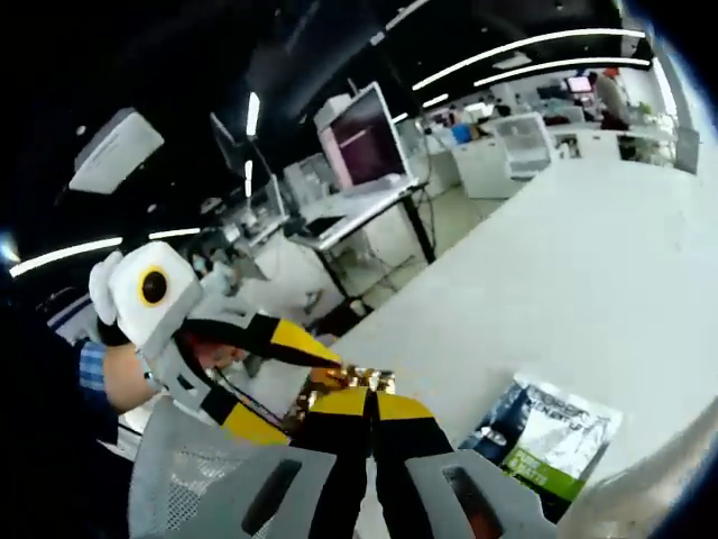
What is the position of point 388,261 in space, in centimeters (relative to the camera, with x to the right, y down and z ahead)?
(13.9, -17.8, 211.5)

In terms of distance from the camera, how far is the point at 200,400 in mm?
105

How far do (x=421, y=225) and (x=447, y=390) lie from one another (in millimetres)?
577

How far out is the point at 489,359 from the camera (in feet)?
0.714

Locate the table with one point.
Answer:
(583, 257)

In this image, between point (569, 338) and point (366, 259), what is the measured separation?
6.389 feet

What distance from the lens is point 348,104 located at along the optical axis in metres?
0.465

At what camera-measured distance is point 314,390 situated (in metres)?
0.135

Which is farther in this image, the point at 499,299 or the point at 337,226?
the point at 337,226

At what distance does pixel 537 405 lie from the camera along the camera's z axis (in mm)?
146

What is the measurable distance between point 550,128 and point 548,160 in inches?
33.68

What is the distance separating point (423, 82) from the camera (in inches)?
137.41

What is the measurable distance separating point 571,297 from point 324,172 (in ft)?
15.885

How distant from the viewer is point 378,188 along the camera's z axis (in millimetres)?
530

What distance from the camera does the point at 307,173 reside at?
4222 millimetres

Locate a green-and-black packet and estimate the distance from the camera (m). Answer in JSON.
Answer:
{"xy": [545, 431], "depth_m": 0.124}

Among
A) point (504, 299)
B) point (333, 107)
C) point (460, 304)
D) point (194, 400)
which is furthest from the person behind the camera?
point (333, 107)

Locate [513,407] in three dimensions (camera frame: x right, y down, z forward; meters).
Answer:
(0.120, 0.108, 0.158)

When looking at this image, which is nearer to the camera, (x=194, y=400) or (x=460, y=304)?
(x=194, y=400)

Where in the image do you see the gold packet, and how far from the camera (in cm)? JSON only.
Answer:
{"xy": [350, 378], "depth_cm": 14.1}
